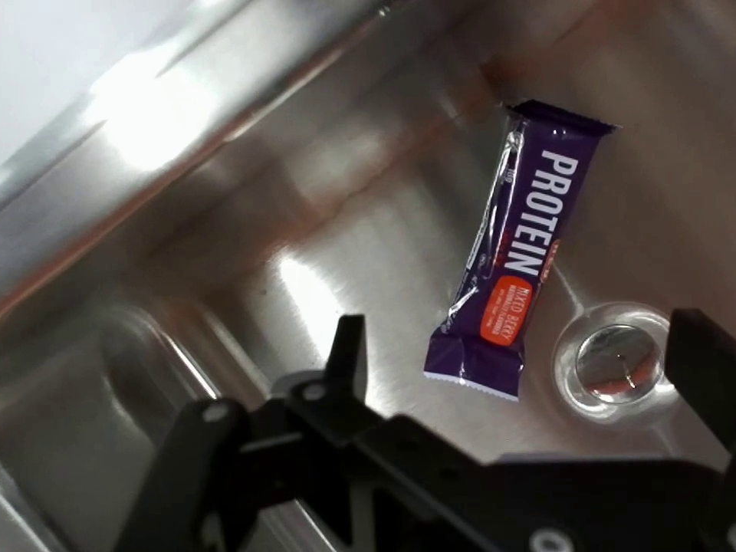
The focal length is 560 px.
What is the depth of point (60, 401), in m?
0.220
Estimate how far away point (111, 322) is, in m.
0.257
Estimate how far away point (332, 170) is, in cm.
27.0
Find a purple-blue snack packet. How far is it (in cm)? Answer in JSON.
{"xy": [476, 355], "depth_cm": 27.5}
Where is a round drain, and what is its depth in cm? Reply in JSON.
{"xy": [619, 365], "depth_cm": 28.5}
